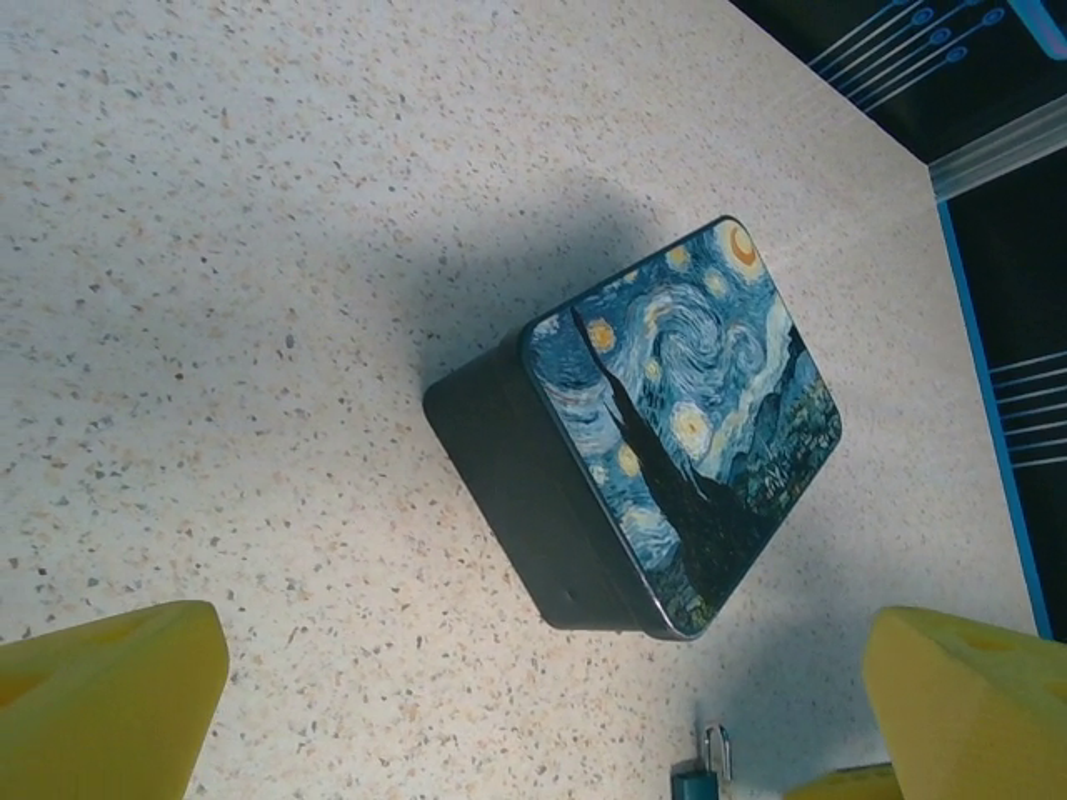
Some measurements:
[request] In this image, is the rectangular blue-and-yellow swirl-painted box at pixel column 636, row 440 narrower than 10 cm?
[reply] no
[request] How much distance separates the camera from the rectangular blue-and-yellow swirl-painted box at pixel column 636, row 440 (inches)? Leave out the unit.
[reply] 9.4
